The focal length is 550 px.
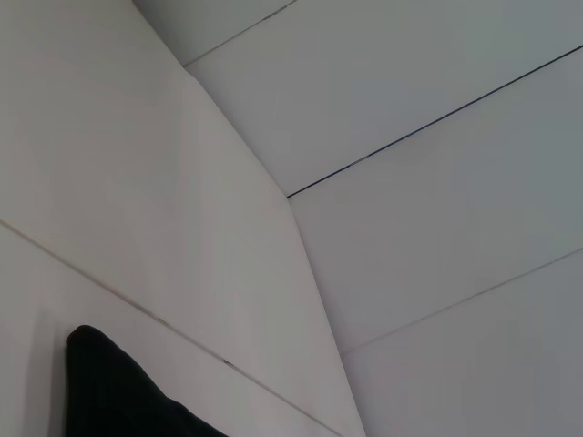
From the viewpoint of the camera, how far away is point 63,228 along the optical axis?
0.394 m

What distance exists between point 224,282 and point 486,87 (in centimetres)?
74.3

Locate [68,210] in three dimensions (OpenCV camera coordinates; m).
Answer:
(-0.159, -0.008, 0.410)

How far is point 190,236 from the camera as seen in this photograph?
0.605 metres

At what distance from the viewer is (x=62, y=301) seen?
356 millimetres

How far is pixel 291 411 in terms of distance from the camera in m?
0.650

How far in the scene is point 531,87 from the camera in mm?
1070

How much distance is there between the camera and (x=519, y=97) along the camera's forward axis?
1073 millimetres

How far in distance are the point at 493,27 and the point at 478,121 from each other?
175mm

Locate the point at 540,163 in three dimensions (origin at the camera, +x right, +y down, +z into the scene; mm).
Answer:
(457, -105, 1001)

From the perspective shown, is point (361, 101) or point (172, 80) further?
point (361, 101)

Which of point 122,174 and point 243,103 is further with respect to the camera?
point 243,103

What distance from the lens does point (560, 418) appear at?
810 millimetres

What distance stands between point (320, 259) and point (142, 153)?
1.965 ft

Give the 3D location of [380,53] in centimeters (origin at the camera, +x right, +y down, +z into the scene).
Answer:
(17.1, -30.4, 100.2)

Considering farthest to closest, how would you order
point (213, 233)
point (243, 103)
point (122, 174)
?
point (243, 103)
point (213, 233)
point (122, 174)

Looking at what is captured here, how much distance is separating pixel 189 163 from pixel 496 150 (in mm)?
622

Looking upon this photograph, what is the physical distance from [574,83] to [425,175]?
1.023 feet

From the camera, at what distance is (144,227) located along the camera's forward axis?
512 mm

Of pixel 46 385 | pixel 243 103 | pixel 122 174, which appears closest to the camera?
pixel 46 385

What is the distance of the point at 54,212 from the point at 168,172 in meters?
0.247

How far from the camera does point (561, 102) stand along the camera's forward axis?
1032mm

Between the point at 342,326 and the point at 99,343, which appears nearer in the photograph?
the point at 99,343
